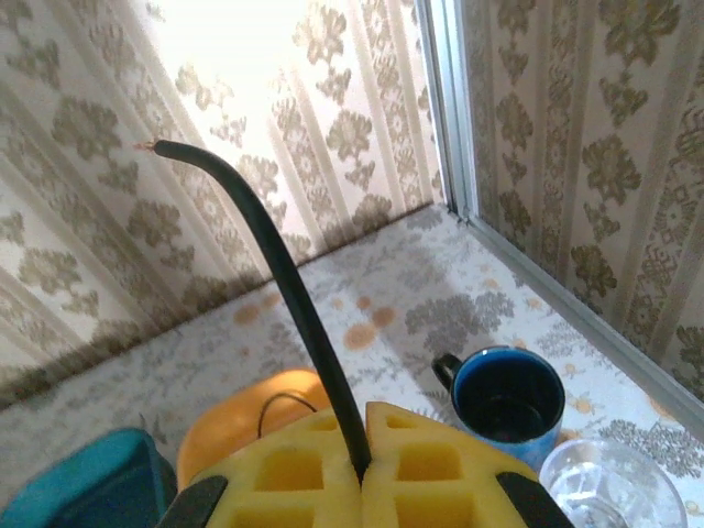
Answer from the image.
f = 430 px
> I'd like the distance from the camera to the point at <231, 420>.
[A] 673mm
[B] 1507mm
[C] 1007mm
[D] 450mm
[D] 450mm
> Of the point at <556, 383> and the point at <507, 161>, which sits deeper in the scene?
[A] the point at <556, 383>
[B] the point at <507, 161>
[B] the point at <507, 161>
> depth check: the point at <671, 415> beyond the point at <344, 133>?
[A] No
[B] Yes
[A] No
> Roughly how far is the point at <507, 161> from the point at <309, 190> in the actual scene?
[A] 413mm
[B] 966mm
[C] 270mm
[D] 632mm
[C] 270mm
